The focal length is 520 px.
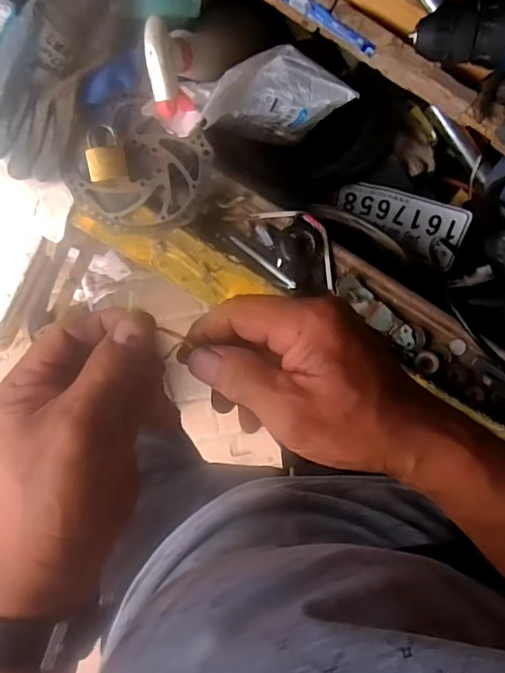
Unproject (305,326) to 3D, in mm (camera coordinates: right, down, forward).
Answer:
(26, -5, 254)

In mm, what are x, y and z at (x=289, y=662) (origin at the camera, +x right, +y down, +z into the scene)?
(13, 118, 190)

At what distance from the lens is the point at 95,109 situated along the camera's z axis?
525 mm

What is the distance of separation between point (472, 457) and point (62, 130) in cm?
47.6

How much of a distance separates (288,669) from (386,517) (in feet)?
0.593

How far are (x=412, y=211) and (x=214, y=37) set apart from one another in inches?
13.24

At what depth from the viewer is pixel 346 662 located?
19.0 centimetres

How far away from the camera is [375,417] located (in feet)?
0.805

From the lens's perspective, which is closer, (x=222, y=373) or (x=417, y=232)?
(x=222, y=373)

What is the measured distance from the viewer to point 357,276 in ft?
1.942

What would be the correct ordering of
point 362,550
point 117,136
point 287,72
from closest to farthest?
point 362,550
point 117,136
point 287,72

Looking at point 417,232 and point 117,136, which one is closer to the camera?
point 117,136

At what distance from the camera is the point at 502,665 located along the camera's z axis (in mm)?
195

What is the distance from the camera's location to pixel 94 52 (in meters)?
0.500

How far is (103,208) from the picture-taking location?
535 mm

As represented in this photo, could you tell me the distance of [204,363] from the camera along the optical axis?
0.275 meters

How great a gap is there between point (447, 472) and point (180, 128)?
42.9 centimetres

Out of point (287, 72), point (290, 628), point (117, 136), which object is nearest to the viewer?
point (290, 628)

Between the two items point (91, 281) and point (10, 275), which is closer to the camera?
point (10, 275)

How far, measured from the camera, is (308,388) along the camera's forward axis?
0.247m

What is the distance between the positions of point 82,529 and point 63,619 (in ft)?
0.163

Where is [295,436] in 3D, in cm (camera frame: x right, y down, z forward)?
(2.0, 4.7, 24.7)

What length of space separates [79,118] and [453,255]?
506 mm
